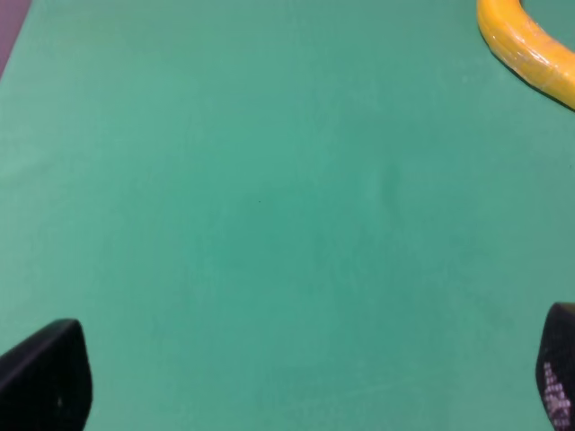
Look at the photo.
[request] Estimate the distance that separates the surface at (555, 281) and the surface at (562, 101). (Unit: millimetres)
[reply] 161 millimetres
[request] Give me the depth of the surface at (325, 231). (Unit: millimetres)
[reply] 384 millimetres
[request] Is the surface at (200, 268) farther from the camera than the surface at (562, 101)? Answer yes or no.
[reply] no
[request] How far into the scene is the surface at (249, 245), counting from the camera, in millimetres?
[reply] 378 millimetres
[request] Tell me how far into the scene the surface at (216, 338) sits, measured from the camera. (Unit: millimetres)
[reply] 344 millimetres
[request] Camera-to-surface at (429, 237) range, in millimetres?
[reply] 382 millimetres
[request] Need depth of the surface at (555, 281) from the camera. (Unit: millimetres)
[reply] 366 millimetres
